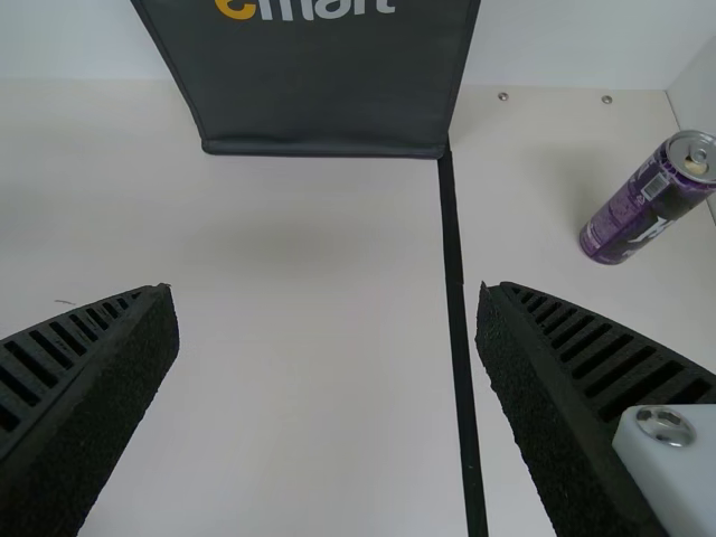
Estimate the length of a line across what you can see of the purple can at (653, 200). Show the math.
True span ≈ 5.7 cm
Opposite edges: (633, 172), (671, 223)
Span in the image = √((671 - 633)² + (223 - 172)²) = 64 px
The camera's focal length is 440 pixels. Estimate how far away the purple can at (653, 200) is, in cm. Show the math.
Depth = focal length · true span / span in the image = 440 · 5.7 / 64 = 39.2 cm
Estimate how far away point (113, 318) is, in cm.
9.5
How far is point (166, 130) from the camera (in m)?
0.556
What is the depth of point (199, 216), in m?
0.501
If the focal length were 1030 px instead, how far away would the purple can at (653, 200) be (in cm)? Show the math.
Depth = focal length · true span / span in the image = 1030 · 5.7 / 64 = 91.7 cm
